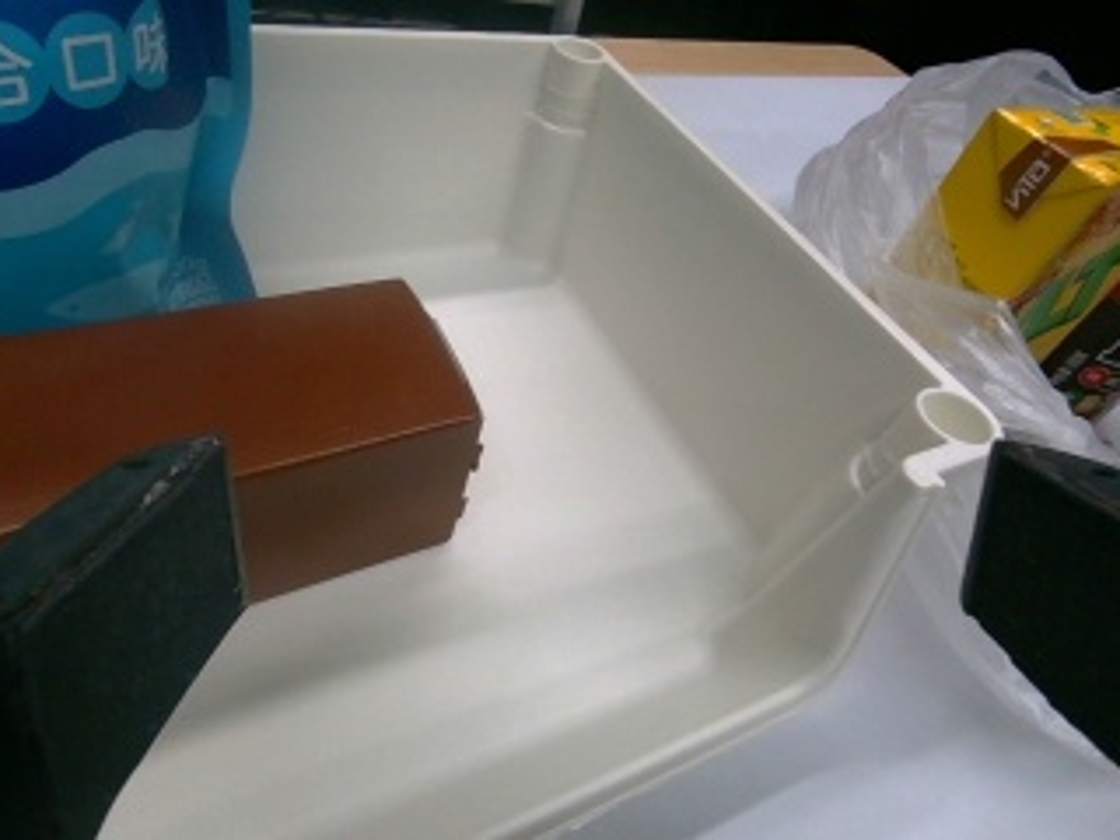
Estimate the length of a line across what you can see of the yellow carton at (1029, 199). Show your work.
Physical span ≈ 5.0 cm
Endpoints: (963, 151), (1099, 250)
Apparent span = √((1099 - 963)² + (250 - 151)²) = 168 px
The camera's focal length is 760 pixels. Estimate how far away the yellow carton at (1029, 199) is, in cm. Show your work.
Depth = focal length · physical span / apparent span = 760 · 5.0 / 168 = 22.6 cm
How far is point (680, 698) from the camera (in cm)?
18.5
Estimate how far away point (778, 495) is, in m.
0.21
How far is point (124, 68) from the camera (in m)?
0.14
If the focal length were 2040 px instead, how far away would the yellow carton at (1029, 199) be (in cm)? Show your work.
Depth = focal length · physical span / apparent span = 2040 · 5.0 / 168 = 60.7 cm
